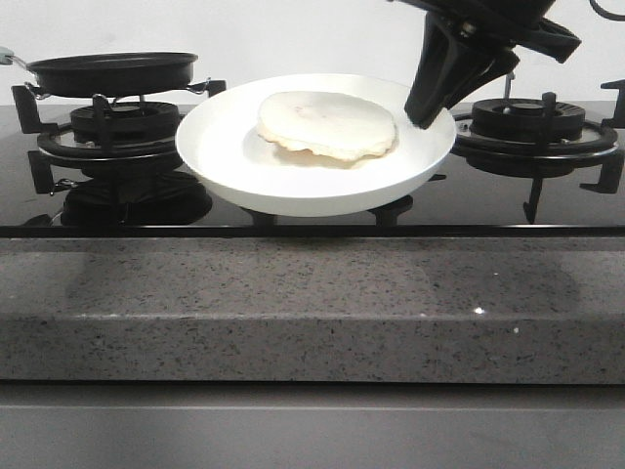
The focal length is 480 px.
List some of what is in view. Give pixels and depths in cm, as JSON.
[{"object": "fried egg", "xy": [346, 120], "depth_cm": 53.6}, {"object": "black pan with green handle", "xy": [97, 74], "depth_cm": 42.9}, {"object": "white round plate", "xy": [315, 145], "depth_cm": 29.7}, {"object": "black glass gas cooktop", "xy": [528, 164], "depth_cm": 44.3}]
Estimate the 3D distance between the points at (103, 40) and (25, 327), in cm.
65.7
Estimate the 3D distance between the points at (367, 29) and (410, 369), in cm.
63.4
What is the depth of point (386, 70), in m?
0.76
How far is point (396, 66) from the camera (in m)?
0.76
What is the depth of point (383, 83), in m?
0.38
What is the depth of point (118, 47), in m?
0.76
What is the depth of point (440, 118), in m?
0.33
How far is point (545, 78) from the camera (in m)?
0.77
